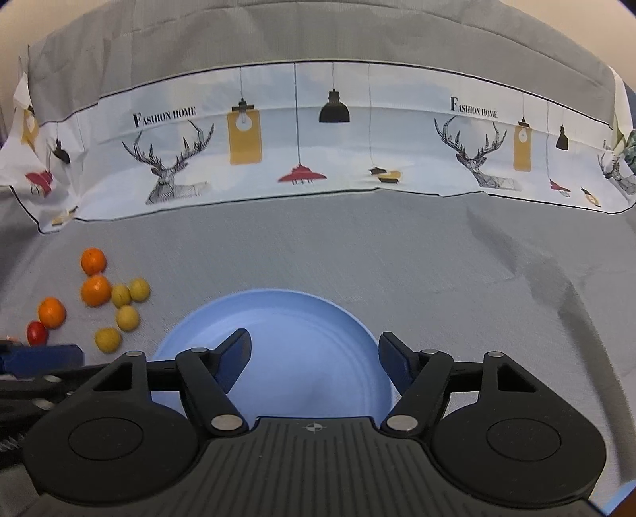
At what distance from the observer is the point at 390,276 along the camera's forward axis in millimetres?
331

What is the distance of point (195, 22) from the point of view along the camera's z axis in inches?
14.68

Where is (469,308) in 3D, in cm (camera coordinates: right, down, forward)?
(17.1, 4.7, 29.6)

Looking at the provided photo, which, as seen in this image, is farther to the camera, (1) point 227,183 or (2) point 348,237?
(1) point 227,183

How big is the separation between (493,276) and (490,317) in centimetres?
6.7

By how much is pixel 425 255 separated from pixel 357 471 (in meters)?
0.34

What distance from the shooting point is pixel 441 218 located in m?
0.40

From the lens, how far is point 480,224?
1.275 feet

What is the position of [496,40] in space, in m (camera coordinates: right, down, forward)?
(0.397, -0.491, 0.416)

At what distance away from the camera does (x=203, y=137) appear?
49.9 cm

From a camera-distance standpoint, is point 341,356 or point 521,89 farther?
point 521,89

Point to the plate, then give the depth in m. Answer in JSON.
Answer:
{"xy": [278, 310], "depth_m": 0.281}

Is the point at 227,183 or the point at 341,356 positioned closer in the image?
the point at 341,356

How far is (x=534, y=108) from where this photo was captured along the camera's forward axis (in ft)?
1.61

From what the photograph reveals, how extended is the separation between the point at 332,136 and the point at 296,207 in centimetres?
19.4

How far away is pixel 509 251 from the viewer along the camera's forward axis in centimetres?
34.6

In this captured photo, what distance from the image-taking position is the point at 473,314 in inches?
11.42

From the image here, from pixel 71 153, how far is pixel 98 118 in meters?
0.10
